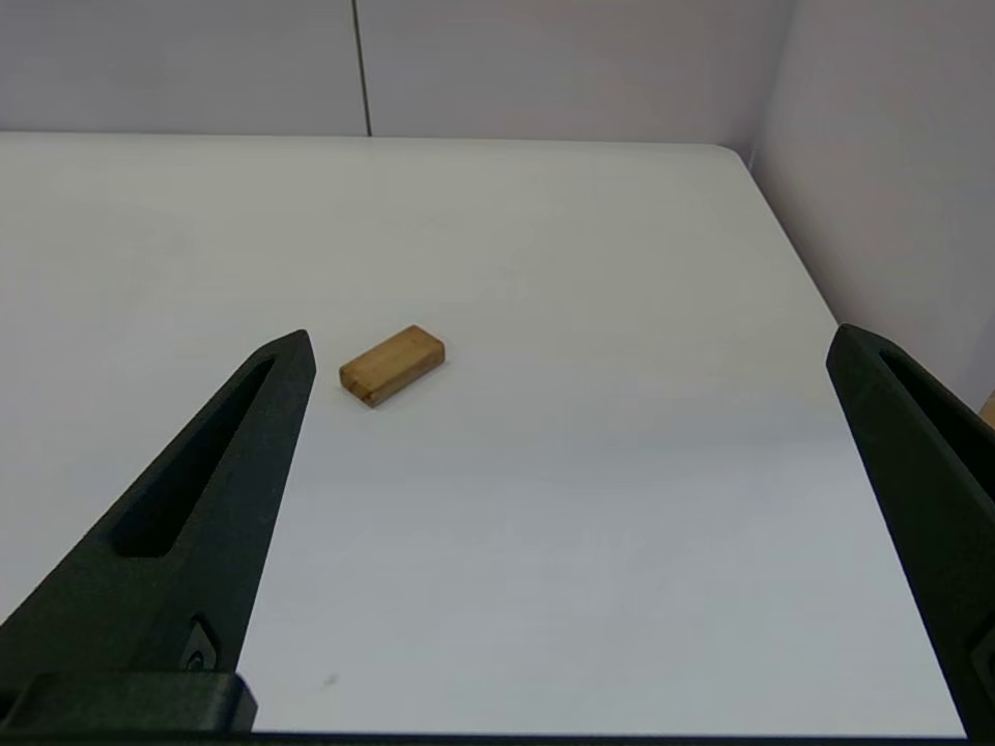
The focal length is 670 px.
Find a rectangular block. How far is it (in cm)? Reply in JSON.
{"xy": [392, 366], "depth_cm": 39.4}
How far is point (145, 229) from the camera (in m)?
0.544
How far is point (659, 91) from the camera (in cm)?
64.5
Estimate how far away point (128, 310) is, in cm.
45.5
